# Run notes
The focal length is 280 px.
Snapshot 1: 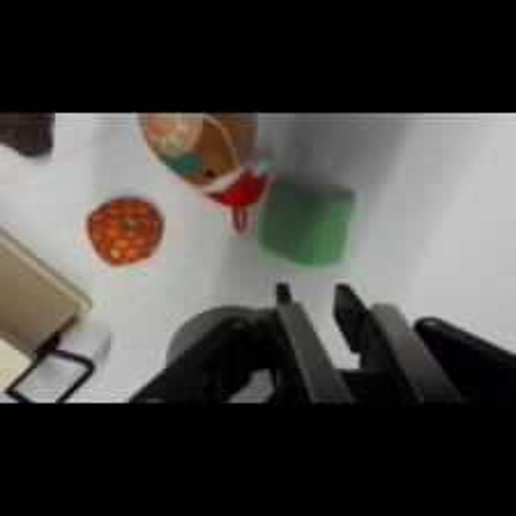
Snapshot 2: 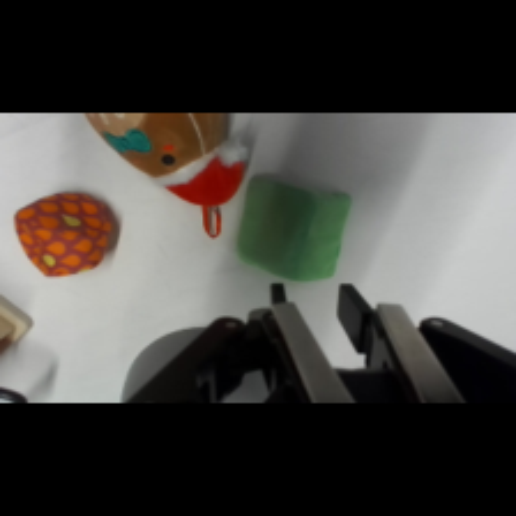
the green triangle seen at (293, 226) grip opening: 0.093 m
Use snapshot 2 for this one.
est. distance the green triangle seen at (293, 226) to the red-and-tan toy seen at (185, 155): 0.099 m
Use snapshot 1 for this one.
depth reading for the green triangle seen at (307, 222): 0.283 m
